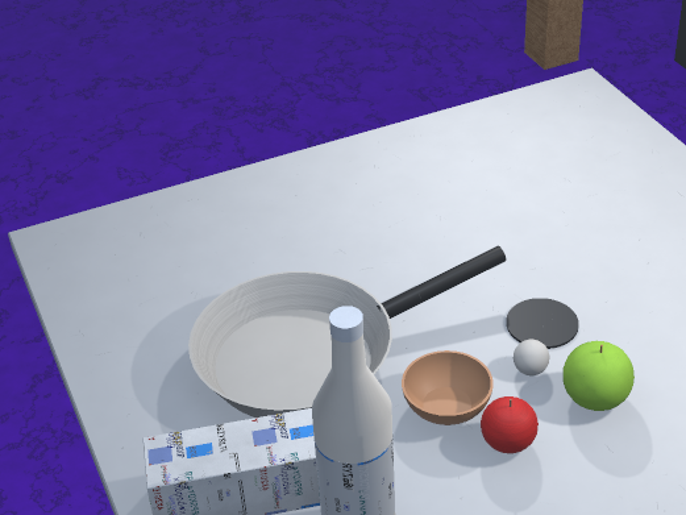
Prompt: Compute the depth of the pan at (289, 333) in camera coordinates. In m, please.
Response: 1.52 meters

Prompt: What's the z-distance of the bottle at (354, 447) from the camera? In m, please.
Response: 1.15 meters

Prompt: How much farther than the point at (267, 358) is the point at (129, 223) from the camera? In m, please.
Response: 0.23 meters

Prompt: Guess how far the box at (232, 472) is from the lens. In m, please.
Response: 1.26 meters

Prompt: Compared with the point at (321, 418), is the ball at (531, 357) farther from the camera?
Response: yes

